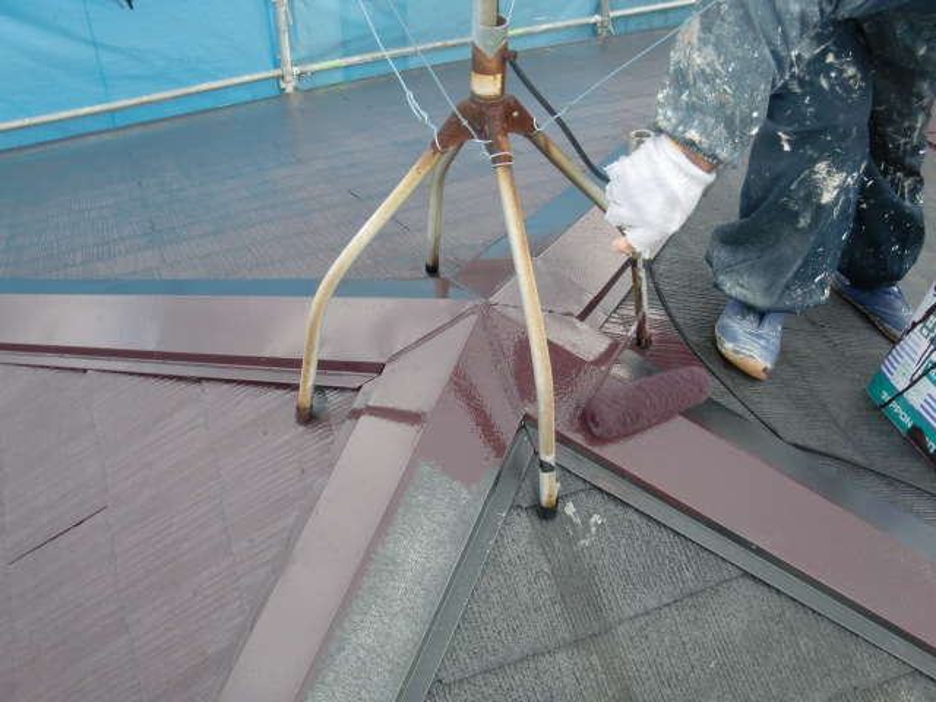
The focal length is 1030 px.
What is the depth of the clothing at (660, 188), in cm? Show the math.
Endpoints: (684, 151), (614, 248)
Real size: about 14.3 cm
Size in pixels = sqrt((684 - 614)^2 + (248 - 151)^2) = 120 px
Distance = focal length * real size / size in pixels = 1030 * 14.3 / 120 = 122.7 cm
